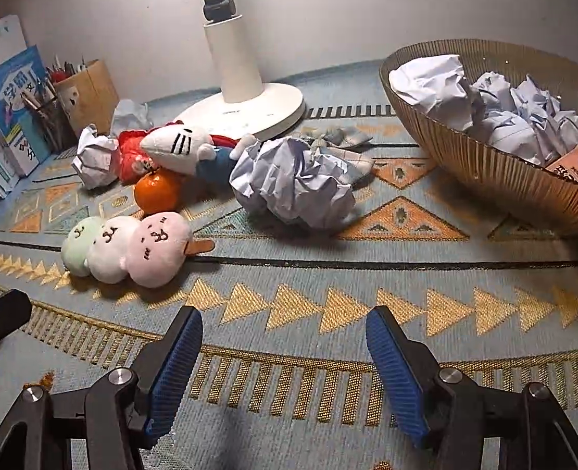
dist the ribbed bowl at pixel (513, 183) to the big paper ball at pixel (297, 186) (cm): 11
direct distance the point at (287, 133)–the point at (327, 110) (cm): 6
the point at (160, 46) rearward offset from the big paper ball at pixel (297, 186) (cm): 21
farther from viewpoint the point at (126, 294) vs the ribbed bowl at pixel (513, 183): point at (126, 294)
